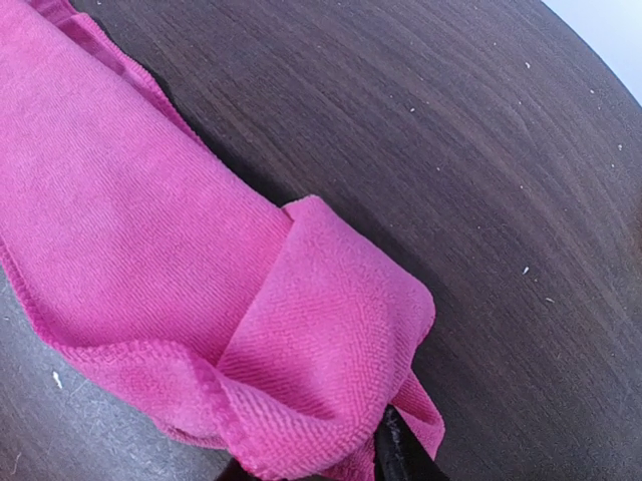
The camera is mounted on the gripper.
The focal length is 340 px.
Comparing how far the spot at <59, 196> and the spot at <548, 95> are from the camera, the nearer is the spot at <59, 196>.
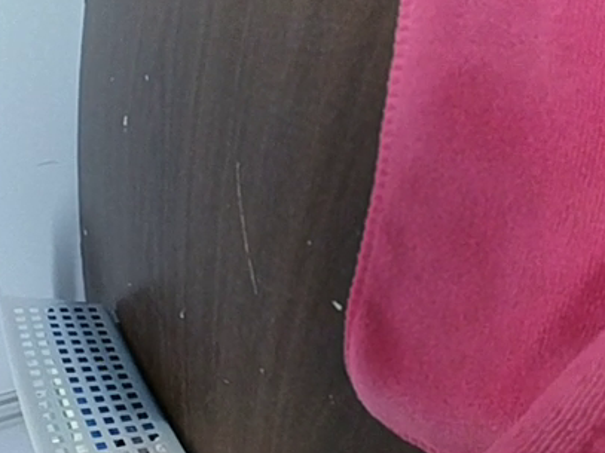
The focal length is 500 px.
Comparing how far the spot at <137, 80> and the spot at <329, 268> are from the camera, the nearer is the spot at <329, 268>.
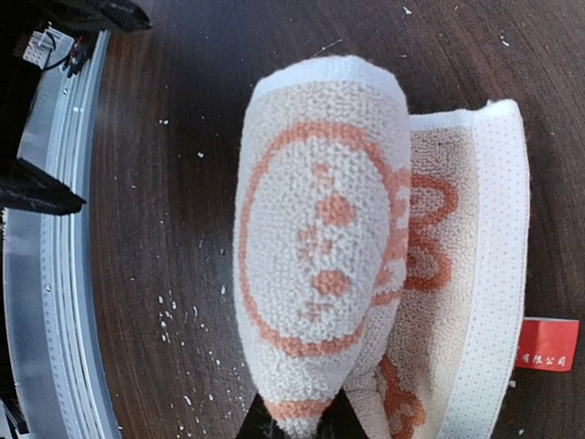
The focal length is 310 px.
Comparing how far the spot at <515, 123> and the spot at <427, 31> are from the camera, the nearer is the spot at <515, 123>.
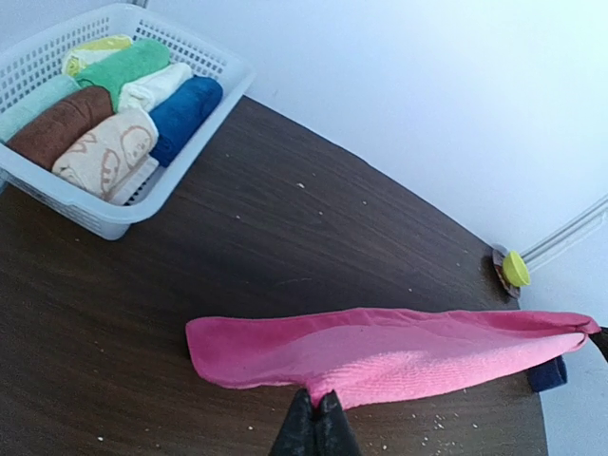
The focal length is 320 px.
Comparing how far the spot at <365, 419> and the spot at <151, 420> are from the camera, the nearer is the spot at <151, 420>.
